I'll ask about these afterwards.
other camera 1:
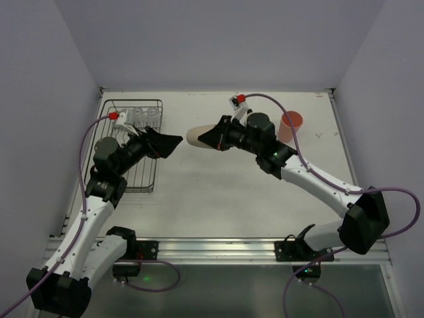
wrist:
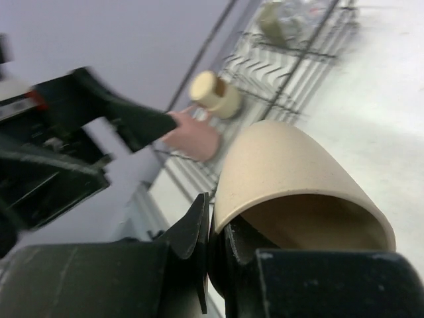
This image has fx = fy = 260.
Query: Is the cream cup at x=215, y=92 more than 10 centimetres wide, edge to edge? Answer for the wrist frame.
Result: no
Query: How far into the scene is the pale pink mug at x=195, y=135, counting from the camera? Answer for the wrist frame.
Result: 50.4 centimetres
